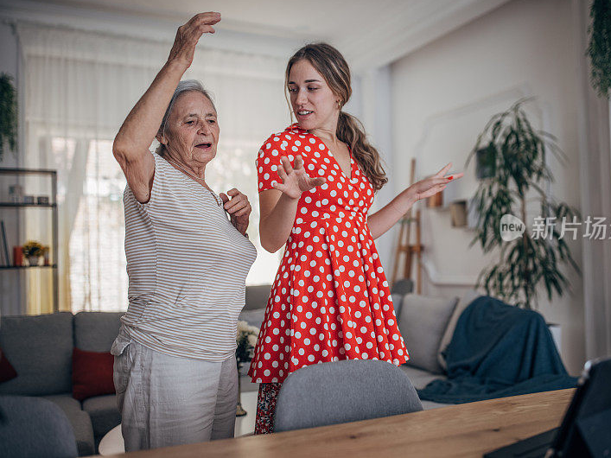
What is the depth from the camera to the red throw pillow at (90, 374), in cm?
315.8
